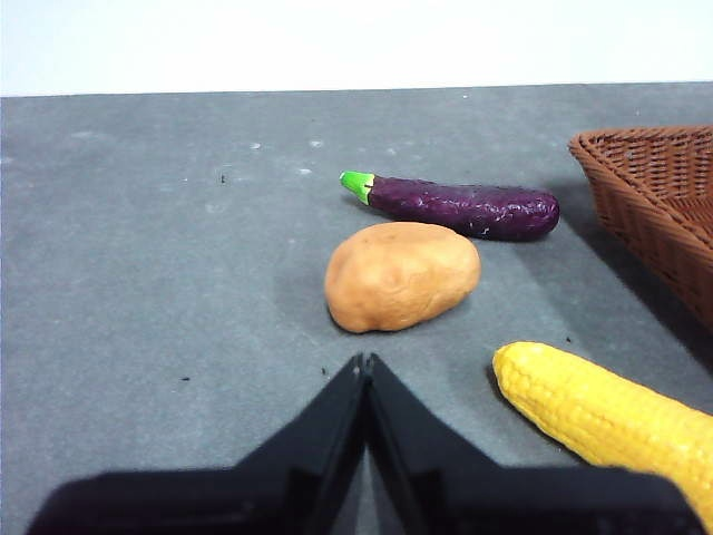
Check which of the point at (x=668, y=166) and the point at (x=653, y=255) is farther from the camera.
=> The point at (x=668, y=166).
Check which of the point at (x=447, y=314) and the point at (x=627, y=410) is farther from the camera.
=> The point at (x=447, y=314).
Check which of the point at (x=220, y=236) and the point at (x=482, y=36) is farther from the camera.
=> The point at (x=482, y=36).
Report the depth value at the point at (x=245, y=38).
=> 66.8 cm.
